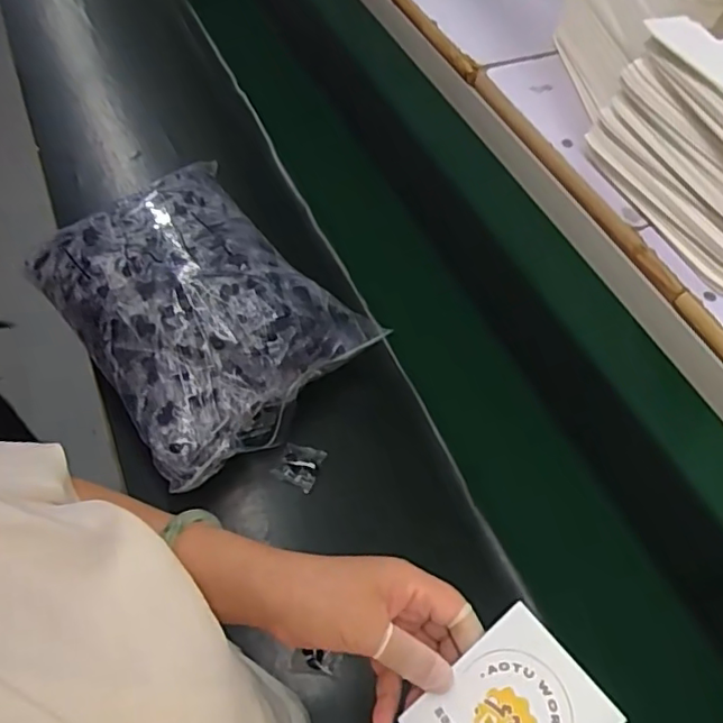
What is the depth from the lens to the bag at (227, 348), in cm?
82.0
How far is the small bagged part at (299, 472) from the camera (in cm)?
79.6
